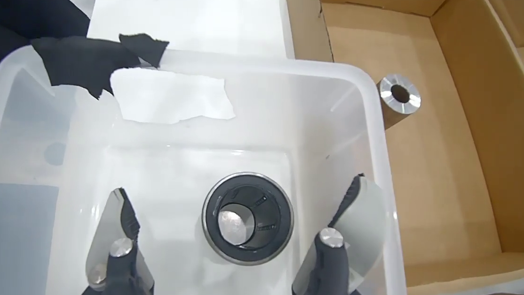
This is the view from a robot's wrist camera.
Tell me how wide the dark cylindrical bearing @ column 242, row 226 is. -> 5.0 centimetres, roughly.
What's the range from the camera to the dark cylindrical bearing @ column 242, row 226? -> It's 18.7 centimetres away.
